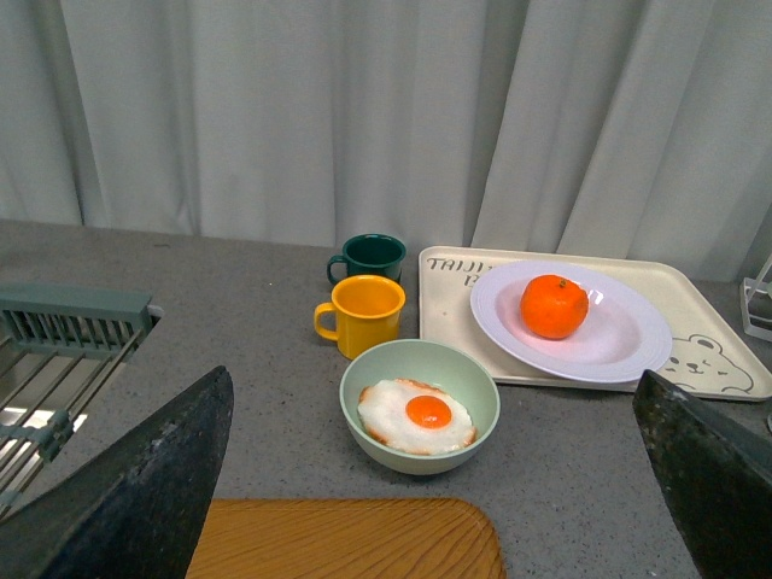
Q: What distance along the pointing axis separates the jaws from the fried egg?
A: approximately 0.238 m
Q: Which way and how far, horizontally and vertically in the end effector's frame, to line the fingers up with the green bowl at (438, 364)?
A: right 0.041 m, down 0.221 m
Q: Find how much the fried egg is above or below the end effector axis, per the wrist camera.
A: down 0.238 m
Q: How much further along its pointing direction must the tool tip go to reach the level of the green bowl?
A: approximately 0.289 m
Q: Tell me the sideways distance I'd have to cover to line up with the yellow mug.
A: left 0.028 m
